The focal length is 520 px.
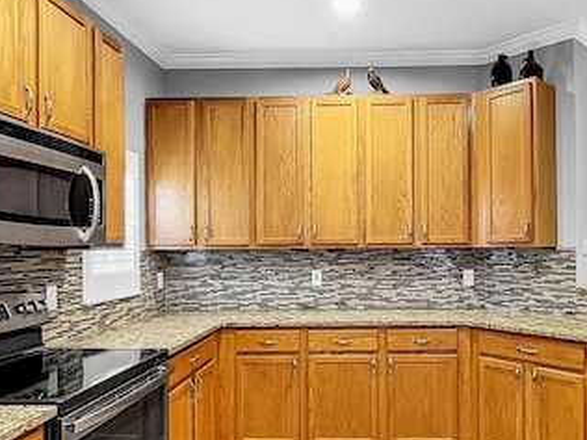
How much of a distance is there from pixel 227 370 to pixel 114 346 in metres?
0.85

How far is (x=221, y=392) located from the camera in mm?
3204

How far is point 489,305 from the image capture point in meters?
3.54

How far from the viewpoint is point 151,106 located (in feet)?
12.2

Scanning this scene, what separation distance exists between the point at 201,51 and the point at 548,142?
2.44 meters

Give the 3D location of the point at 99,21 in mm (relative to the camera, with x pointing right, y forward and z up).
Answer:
(-1066, 3189, 1119)

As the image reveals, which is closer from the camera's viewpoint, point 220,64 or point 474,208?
point 474,208

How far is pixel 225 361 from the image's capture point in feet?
10.6

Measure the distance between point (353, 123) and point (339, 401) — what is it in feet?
5.96

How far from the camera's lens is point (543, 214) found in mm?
3055

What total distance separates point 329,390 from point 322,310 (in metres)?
0.67

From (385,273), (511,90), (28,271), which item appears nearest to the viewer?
(28,271)

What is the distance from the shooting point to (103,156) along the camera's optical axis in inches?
95.3

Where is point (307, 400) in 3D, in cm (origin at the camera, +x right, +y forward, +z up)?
(11, 321, -113)

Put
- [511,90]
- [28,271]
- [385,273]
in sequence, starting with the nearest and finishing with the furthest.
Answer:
[28,271], [511,90], [385,273]

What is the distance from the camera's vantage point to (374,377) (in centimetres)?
316

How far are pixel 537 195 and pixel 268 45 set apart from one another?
203cm

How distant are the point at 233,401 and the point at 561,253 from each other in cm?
230

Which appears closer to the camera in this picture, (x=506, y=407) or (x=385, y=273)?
(x=506, y=407)

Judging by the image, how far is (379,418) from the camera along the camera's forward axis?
314 cm

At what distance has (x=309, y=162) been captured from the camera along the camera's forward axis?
139 inches

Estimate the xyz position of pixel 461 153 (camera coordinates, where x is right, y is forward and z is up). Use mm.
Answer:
(1143, 3366, 443)

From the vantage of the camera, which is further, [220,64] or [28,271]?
[220,64]
